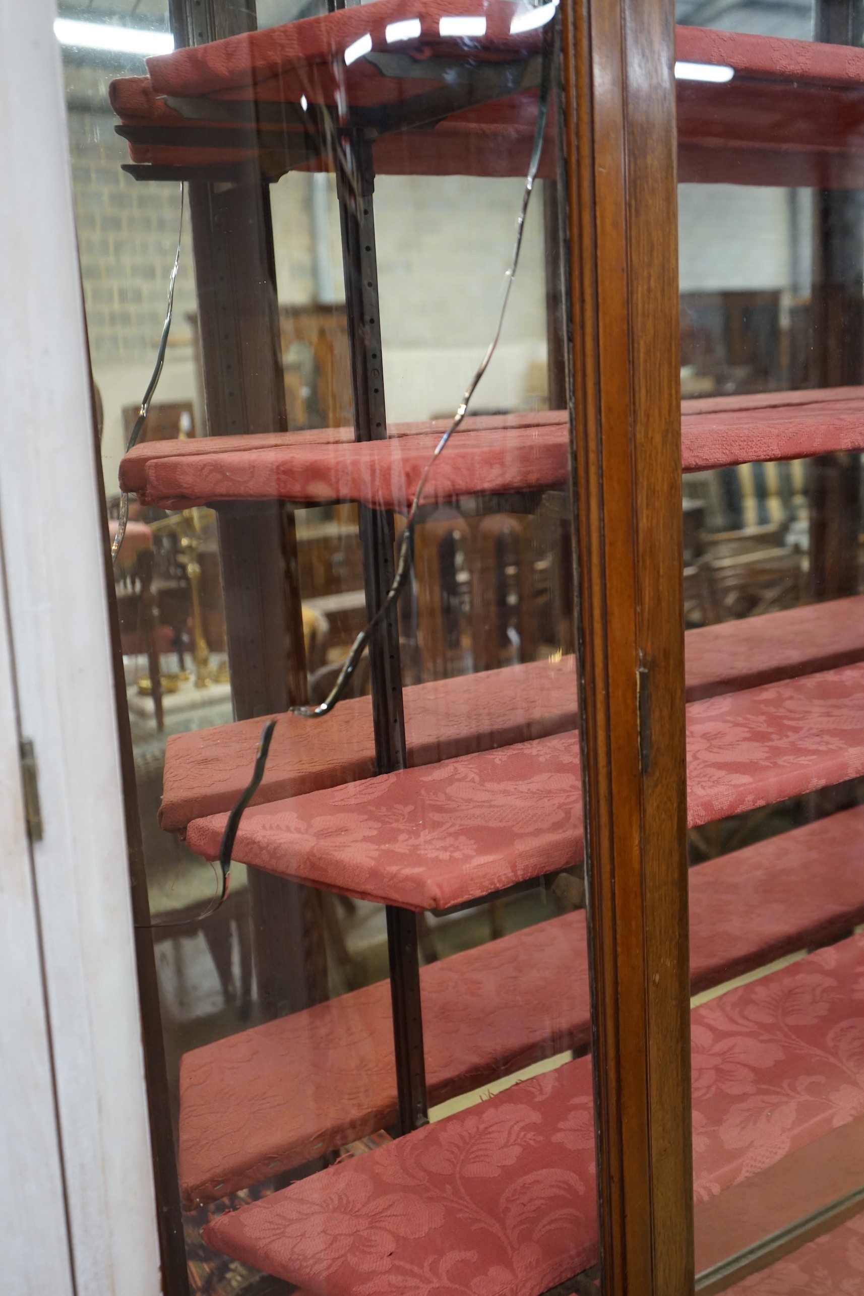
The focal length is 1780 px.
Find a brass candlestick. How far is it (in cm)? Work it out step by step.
Location: (192, 566)
Edges: (184, 509), (207, 687)
Apparent span = √((207 - 184)² + (687 - 509)²) = 179 px
True span ≈ 50.0 cm
Distance = focal length · true span / apparent span = 1780 · 50.0 / 179 = 497.2 cm
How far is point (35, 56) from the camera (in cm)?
426.8
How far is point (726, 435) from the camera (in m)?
5.40
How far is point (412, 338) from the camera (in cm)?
512.9
